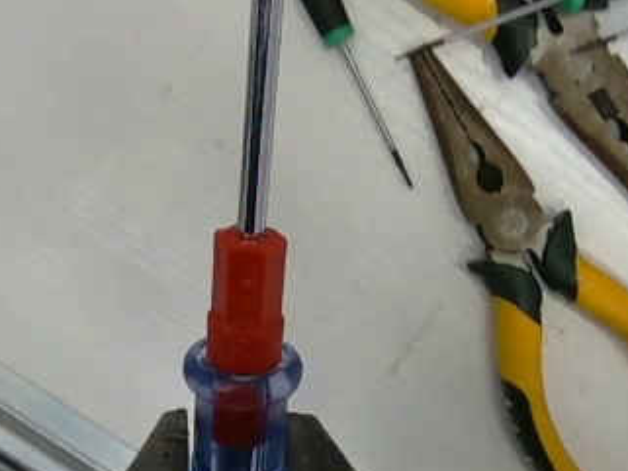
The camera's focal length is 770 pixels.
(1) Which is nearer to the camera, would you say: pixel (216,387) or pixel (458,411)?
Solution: pixel (216,387)
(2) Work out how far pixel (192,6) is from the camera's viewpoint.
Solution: 245 mm
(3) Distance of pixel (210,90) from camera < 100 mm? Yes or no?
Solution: no
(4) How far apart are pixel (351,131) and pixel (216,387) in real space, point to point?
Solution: 143 mm
